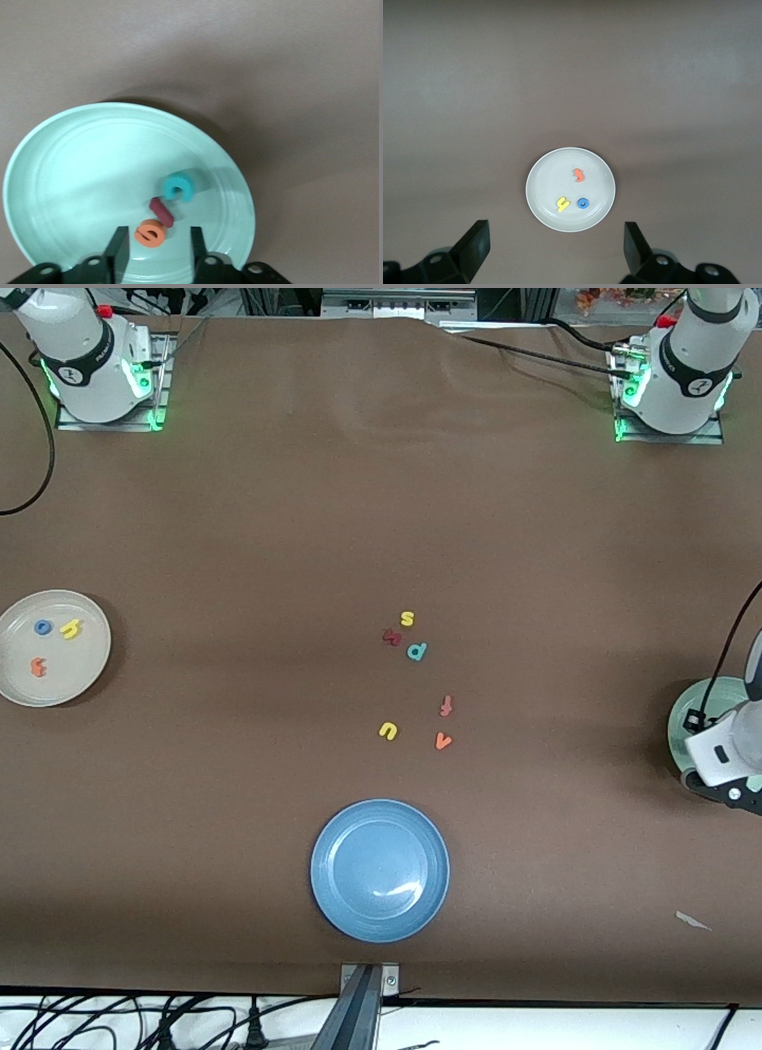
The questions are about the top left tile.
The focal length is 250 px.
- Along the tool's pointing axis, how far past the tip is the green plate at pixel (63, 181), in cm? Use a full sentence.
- Along where the gripper points, the separation between its tips and the green plate at pixel (63, 181) is 5 centimetres.
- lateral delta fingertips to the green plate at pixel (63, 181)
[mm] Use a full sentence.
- The TCP must translate sideways to align with the green plate at pixel (63, 181), by 82 millimetres left.
